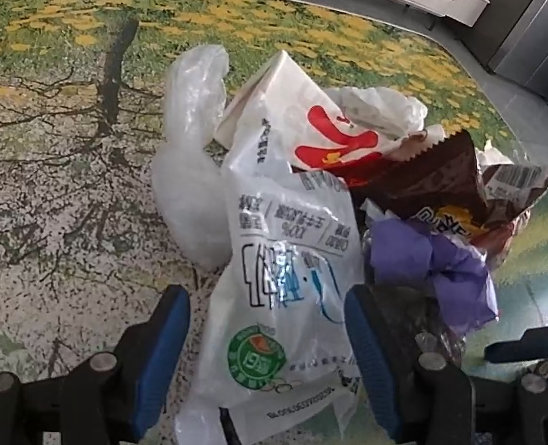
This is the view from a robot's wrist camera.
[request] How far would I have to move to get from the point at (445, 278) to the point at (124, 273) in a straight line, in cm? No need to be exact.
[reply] It comes to 13cm.
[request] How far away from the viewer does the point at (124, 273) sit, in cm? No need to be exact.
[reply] Approximately 14cm.
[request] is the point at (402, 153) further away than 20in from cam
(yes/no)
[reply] no
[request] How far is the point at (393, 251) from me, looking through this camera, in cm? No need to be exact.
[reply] Maybe 15cm.
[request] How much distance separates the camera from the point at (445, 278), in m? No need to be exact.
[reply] It's roughly 0.14m from the lens.
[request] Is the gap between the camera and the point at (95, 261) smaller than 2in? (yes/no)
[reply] no
